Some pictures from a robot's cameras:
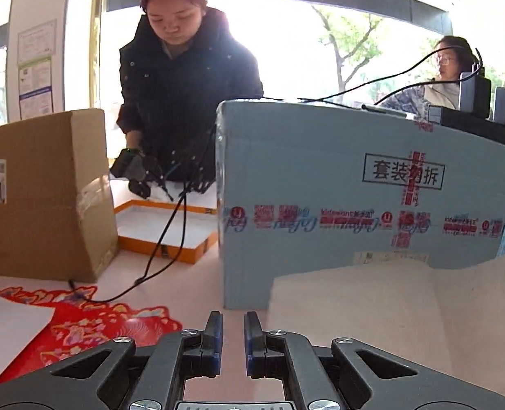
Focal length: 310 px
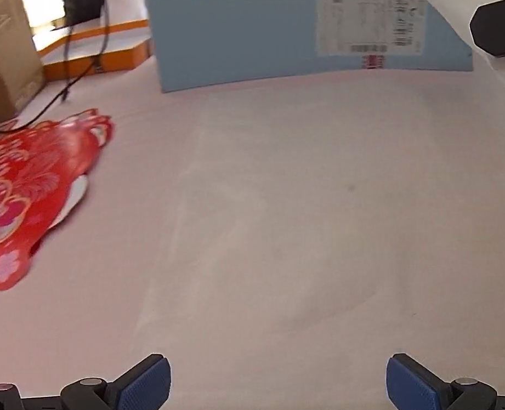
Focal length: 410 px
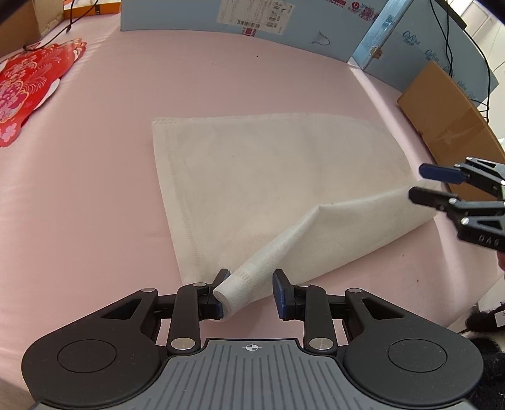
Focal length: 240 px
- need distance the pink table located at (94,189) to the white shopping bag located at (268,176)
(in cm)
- 15.5 centimeters
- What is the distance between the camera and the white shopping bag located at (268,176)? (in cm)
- 21.1 centimeters
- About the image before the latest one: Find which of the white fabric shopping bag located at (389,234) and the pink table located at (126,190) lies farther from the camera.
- the pink table
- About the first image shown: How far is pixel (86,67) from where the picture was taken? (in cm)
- 157.8 centimeters
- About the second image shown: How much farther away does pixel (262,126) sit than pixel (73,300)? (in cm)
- 13.6 centimeters
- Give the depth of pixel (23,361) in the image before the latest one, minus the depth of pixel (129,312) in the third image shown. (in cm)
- 10.6 centimeters
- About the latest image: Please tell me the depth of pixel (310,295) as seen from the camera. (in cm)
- 9.5 centimeters
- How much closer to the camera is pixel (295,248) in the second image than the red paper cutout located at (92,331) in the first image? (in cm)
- 10.8 centimeters
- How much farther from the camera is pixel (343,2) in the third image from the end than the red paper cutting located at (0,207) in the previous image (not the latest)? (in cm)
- 241.2 centimeters
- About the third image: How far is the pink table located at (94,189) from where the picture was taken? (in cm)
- 16.3 centimeters
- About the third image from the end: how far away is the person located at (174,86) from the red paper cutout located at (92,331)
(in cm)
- 71.4 centimeters
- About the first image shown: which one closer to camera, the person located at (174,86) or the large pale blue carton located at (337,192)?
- the large pale blue carton
